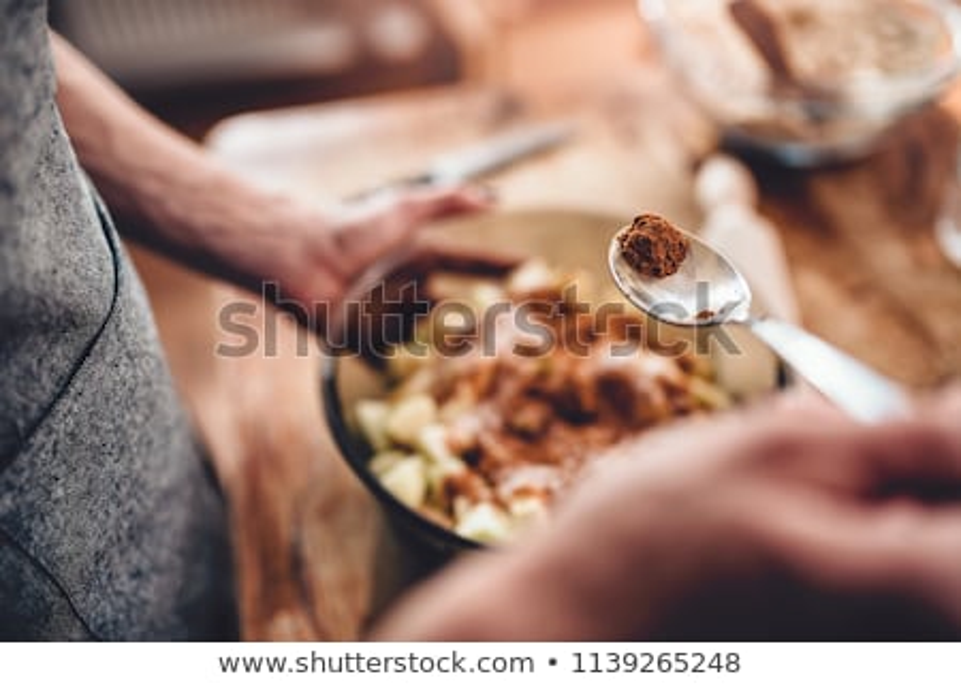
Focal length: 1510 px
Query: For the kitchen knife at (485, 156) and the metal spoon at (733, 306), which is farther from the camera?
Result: I'd go with the kitchen knife.
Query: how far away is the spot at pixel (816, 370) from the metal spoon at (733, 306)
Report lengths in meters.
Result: Best guess: 0.051 m.
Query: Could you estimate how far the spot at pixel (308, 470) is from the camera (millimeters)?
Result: It's 729 mm away.
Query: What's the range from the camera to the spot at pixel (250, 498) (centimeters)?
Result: The depth is 71.9 cm.
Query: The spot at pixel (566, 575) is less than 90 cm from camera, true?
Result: yes
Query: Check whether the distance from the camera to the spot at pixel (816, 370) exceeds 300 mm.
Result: yes
